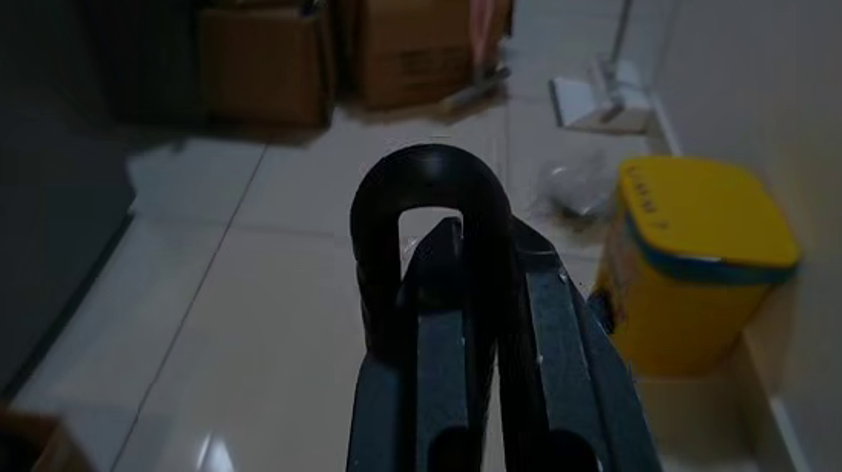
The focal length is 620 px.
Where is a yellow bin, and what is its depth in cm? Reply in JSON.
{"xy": [693, 278], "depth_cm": 80.6}
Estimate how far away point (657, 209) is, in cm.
85.4
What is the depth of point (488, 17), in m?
1.332
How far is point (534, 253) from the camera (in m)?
0.084
